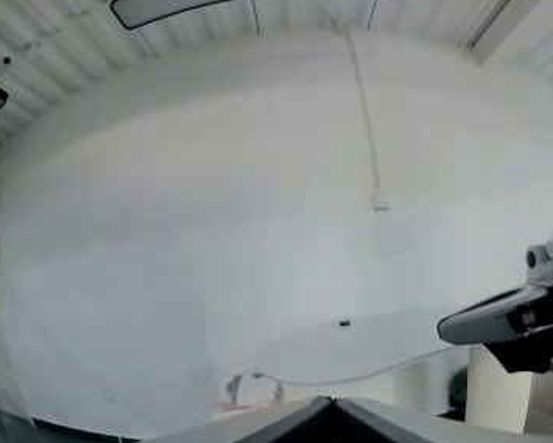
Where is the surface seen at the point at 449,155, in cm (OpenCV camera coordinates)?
(96.9, -44.5, 117.0)

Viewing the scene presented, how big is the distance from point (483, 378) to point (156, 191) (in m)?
1.835

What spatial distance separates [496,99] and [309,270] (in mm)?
1814

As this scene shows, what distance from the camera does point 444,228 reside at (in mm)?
1078

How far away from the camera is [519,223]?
102.1cm

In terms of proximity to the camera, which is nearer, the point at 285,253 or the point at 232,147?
the point at 285,253

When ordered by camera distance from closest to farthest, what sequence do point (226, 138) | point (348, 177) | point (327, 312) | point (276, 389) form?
point (276, 389) < point (327, 312) < point (348, 177) < point (226, 138)

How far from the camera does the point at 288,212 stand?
3.926 ft

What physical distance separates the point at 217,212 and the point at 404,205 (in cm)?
96.5

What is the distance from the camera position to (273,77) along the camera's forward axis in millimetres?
1400

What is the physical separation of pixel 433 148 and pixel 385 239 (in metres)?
0.635

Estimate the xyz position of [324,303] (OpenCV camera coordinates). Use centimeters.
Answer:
(22.7, 39.2, 107.3)

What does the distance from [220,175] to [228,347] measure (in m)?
0.882

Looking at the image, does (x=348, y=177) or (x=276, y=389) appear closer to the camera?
(x=276, y=389)

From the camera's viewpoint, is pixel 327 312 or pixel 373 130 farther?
pixel 373 130

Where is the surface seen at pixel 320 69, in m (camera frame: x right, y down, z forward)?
(0.223, -0.938, 1.382)

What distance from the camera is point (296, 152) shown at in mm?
1266

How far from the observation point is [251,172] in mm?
1271

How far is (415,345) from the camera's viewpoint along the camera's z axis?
55.2cm

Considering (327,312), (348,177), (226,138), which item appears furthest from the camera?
(226,138)

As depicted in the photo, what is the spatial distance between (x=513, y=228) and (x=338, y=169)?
115.3 centimetres

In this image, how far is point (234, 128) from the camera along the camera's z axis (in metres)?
1.344

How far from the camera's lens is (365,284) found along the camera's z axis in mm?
1067
